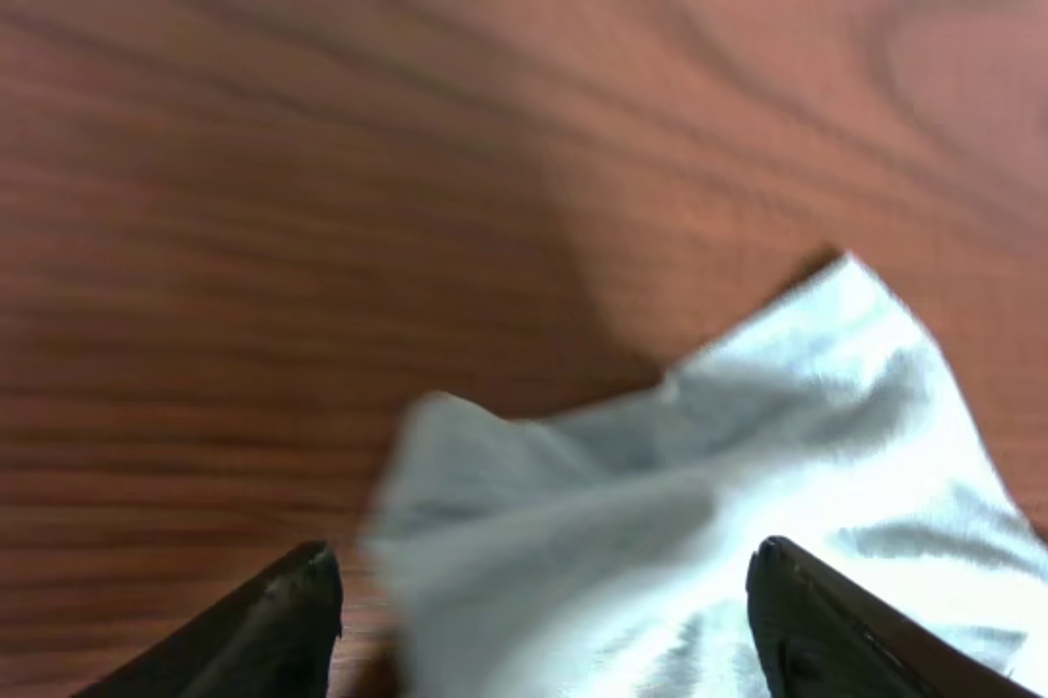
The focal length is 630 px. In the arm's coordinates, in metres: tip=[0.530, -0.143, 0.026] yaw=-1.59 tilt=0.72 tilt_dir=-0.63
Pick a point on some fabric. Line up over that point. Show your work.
Fabric: at (573, 524)
Where the gripper would land: (465, 536)
Error right in the picture ≈ 0.025 m
Error up in the picture ≈ 0.000 m
Picture right, in the arm's axes = (cos(yaw), sin(yaw)) = (cos(-1.59), sin(-1.59)) = (-0.019, -1.000)
Picture up, in the arm's axes = (-sin(yaw), cos(yaw)) = (1.000, -0.019)
Move = error right * picture right + error up * picture up = 0.025 * (-0.019, -1.000) + 0.000 * (1.000, -0.019) = (0.000, -0.025) m
Goal = tip + move = (0.530, -0.143) + (0.000, -0.025) = (0.530, -0.168) m
Length of the move = sqrt(0.000^2 + (-0.025)^2) = 0.025 m
Lined up to begin with (within 0.02 m)? 0.025 >= 0.02, so no
